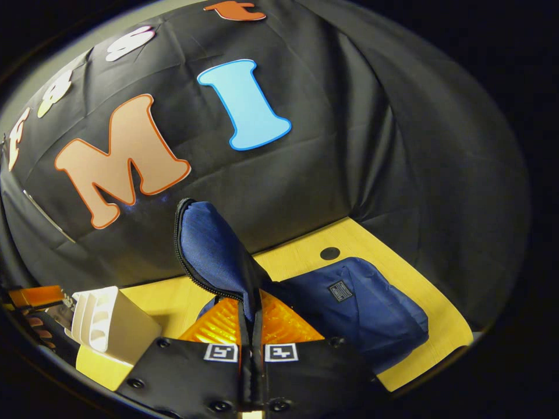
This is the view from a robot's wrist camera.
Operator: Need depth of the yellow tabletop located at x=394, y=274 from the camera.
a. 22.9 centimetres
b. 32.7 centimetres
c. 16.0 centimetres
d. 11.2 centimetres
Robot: b
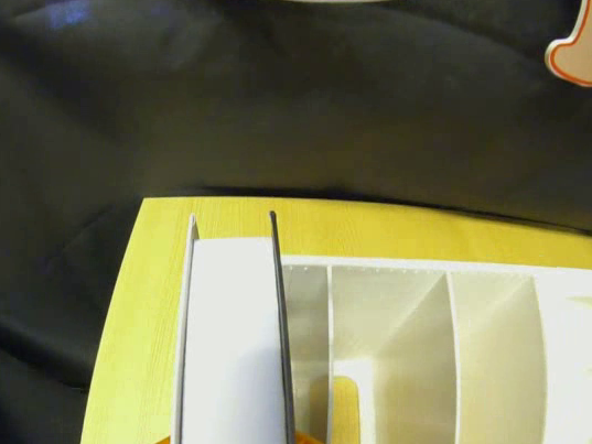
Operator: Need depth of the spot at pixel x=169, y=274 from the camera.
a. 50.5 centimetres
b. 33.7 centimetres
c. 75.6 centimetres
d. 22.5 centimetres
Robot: b
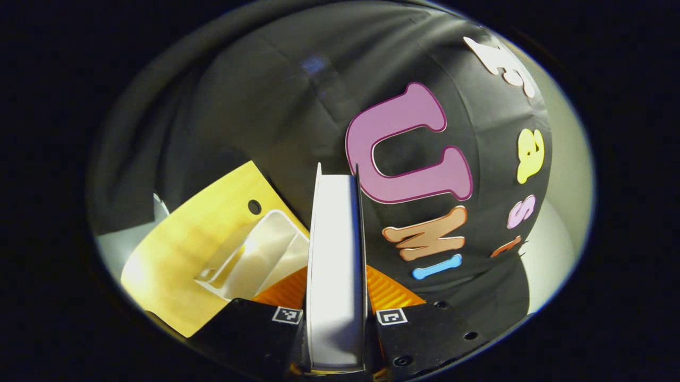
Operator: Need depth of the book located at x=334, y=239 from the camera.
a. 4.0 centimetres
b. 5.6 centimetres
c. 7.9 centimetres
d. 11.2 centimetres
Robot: d
